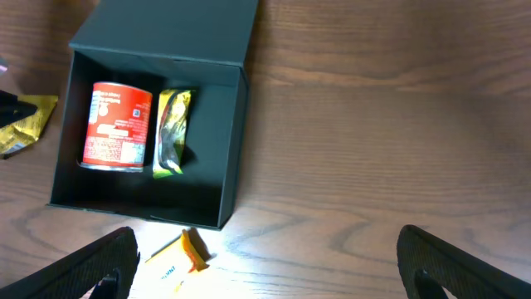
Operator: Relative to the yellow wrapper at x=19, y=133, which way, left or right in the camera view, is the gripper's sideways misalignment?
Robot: Right.
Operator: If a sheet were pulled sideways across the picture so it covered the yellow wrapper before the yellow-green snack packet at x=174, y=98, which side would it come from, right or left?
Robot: Left.
